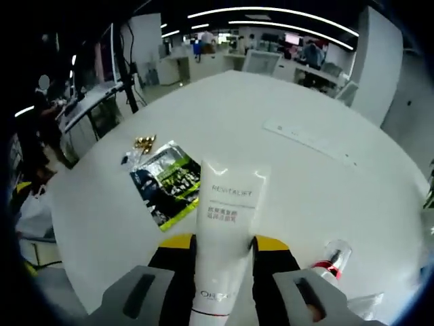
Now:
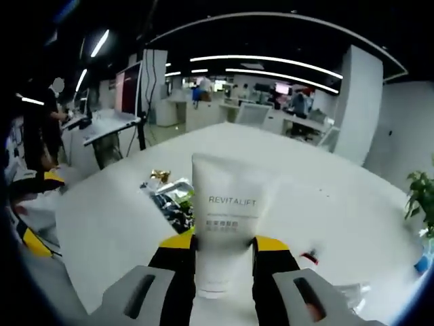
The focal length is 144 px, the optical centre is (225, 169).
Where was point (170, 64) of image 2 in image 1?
[166, 24]
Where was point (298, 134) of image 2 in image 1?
[312, 85]
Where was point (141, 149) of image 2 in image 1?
[133, 112]
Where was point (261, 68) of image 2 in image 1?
[268, 19]
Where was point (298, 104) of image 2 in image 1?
[310, 55]
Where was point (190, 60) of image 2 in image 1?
[187, 17]
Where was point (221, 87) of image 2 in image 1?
[225, 40]
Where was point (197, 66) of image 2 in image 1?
[197, 22]
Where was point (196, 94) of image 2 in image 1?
[197, 48]
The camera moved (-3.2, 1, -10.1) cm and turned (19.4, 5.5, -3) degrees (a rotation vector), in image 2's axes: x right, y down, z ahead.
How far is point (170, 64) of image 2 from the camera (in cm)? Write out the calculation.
In image 1: (166, 24)
Lens distortion: too large to triangulate
Depth ≈ 402.0 cm
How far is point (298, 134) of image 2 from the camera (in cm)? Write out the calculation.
In image 1: (312, 85)
Lens distortion: too large to triangulate
Depth ≈ 304.2 cm
